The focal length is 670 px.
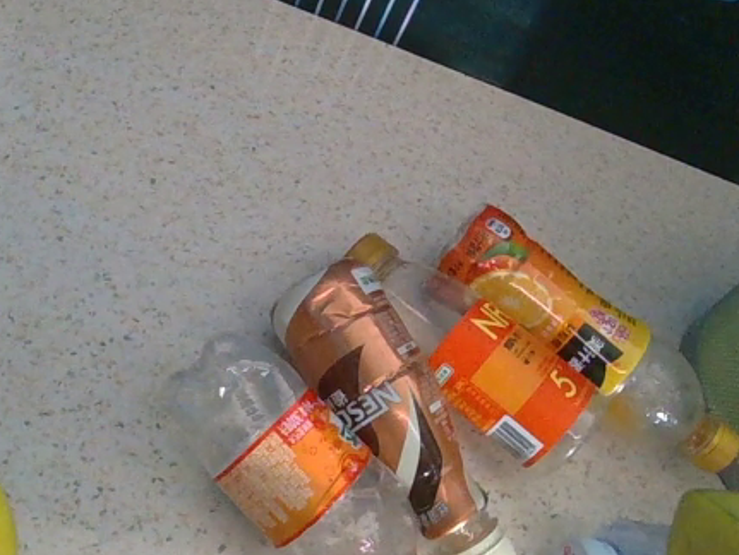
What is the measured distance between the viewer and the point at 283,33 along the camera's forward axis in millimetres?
537

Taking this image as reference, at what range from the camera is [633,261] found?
54.0 cm

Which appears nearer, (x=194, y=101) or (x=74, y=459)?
(x=74, y=459)

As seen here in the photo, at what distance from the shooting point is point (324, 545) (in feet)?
0.898

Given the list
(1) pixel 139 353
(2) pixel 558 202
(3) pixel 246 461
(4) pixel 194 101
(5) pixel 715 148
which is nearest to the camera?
(3) pixel 246 461

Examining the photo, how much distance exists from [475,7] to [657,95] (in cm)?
18.9

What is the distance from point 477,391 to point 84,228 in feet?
0.750

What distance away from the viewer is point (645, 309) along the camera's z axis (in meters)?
0.511

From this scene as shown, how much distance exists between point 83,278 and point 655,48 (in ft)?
1.641

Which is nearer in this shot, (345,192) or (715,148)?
(345,192)

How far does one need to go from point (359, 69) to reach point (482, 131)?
115 mm

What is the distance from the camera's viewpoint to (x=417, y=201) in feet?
1.577

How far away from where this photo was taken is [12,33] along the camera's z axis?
42.0 centimetres

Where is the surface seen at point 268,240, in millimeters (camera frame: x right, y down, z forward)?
(-62, -22, 405)

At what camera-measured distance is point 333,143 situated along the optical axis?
481mm

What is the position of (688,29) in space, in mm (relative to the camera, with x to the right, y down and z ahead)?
(265, -206, 567)

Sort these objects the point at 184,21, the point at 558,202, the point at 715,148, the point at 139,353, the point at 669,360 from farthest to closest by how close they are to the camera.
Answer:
the point at 715,148
the point at 558,202
the point at 184,21
the point at 669,360
the point at 139,353

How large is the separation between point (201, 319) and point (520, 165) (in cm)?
31.6

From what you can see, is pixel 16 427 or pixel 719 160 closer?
pixel 16 427

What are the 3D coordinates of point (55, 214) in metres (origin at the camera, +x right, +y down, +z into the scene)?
(-0.172, -0.034, 0.356)

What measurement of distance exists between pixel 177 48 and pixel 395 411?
0.320 meters

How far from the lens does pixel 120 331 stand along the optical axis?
0.332 meters

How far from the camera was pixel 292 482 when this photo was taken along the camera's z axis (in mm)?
272
